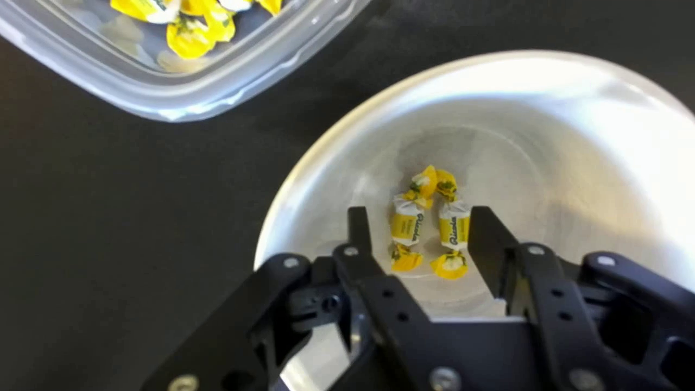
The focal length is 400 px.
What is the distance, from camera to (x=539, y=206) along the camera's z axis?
193 millimetres

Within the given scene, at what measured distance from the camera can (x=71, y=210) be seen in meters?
0.21

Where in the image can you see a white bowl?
(296, 179)

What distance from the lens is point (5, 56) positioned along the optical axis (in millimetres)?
180

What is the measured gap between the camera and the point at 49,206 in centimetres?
20.6

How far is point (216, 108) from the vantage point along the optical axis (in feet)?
0.46

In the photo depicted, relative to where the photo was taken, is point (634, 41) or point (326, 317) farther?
point (634, 41)

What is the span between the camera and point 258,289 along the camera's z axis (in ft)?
0.35

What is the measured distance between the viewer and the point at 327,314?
121mm

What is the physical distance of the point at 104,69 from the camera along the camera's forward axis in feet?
0.44

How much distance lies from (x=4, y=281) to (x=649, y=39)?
35.1 cm

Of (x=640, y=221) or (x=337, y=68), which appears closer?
(x=640, y=221)

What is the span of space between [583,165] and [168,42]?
17.8 centimetres

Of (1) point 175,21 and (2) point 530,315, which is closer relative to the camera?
(2) point 530,315

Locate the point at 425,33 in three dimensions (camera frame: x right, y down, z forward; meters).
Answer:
(0.034, -0.074, 0.181)

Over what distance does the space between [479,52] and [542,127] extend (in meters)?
0.05

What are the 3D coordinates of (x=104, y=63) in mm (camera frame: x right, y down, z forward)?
(-82, -45, 134)

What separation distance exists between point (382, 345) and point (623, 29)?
188 mm
